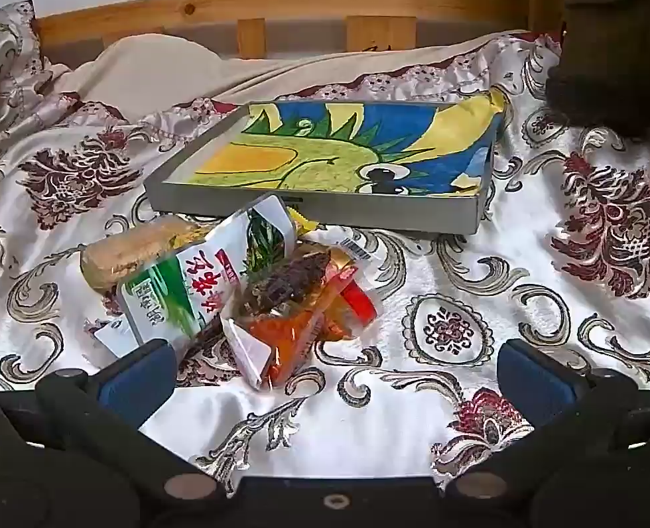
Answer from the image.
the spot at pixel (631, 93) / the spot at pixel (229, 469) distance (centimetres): 49.9
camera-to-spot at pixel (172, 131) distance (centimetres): 65.7
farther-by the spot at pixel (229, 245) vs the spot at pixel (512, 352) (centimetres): 22.6
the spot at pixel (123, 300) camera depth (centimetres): 28.6
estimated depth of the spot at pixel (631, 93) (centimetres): 42.4
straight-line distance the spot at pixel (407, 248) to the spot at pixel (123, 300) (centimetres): 23.0
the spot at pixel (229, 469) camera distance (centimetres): 25.7
